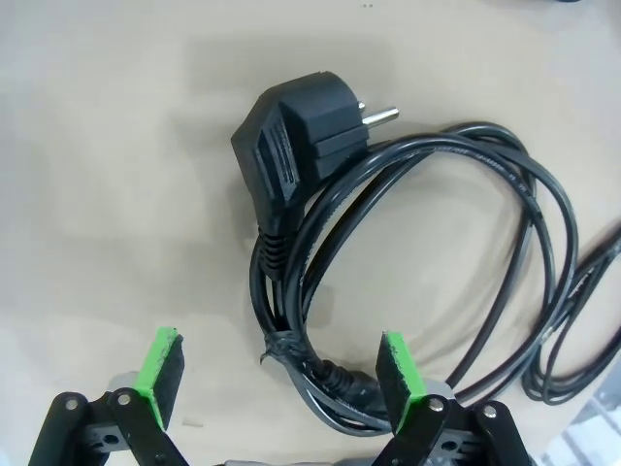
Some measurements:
The range from the camera to the surface at x=52, y=74 is 10.1 centimetres.
The distance between the camera and the surface at x=576, y=54 comes out to 12.7 centimetres.
The distance from the surface at x=196, y=98 to the surface at x=52, y=74 is 6.4 centimetres.
Comparing the surface at x=362, y=151 with the surface at x=511, y=102, the object at greater depth is the surface at x=511, y=102.
